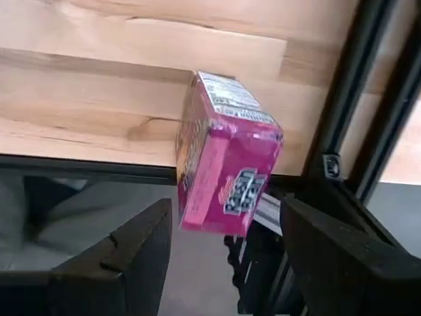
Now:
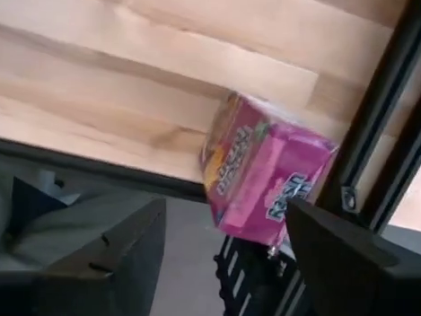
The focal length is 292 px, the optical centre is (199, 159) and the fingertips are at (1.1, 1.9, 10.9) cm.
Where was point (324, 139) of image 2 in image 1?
[272, 130]
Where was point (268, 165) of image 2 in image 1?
[215, 165]
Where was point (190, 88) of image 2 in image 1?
[153, 76]
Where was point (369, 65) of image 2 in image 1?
[342, 22]
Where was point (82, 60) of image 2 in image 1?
[36, 65]
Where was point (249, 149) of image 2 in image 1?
[199, 147]
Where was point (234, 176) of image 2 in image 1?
[192, 173]
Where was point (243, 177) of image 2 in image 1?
[193, 178]
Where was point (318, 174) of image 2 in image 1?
[271, 164]
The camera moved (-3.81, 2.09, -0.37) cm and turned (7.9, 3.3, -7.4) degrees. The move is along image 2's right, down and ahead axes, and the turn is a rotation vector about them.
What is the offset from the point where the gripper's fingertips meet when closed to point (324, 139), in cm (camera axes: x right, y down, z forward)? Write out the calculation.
Same point in image 1: (272, 130)
Lens distortion: small
Without the rotation = (272, 130) rotated by (-7.9, -3.3, 7.4) degrees = (255, 179)
Shift in x = 255 − 324 = -69 px
Pixels from centre = 255 − 199 = 56 px
Depth = (focal length × move right − pixels from centre × move ahead) ÷ shift = (292 × (-3.81) − 56 × (-0.37)) ÷ (-69) = (-1112.52 − (-20.72)) ÷ (-69) = -1091.8 ÷ (-69) = 15.8 cm
Right of the camera = (x − centre x) × depth ÷ focal length = (324 − 199) × 15.8 ÷ 292 = 6.8 cm
Down from the camera = (y − centre y) × depth ÷ focal length = (139 − 159) × 15.8 ÷ 292 = -1.1 cm
Offset = (right, down, depth) − fingertips = (6.8, -1.1, 15.8) − (1.1, 1.9, 10.9) = (5.7, -3.0, 4.9) cm
Would closing now pinch that exact spot? no
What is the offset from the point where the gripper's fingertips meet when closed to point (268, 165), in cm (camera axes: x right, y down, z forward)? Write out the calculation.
Same point in image 1: (215, 165)
Lens distortion: small
Without the rotation = (215, 165) rotated by (-7.9, -3.3, 7.4) degrees = (195, 206)
Shift in x = 195 − 268 = -73 px
Pixels from centre = 195 − 199 = -4 px
Depth = (focal length × move right − pixels from centre × move ahead) ÷ shift = (292 × (-3.81) − (-4) × (-0.37)) ÷ (-73) = (-1112.52 − 1.48) ÷ (-73) = -1114 ÷ (-73) = 15.3 cm
Right of the camera = (x − centre x) × depth ÷ focal length = (268 − 199) × 15.3 ÷ 292 = 3.6 cm
Down from the camera = (y − centre y) × depth ÷ focal length = (165 − 159) × 15.3 ÷ 292 = 0.3 cm
Offset = (right, down, depth) − fingertips = (3.6, 0.3, 15.3) − (1.1, 1.9, 10.9) = (2.5, -1.6, 4.4) cm
Would closing now pinch that exact spot? no
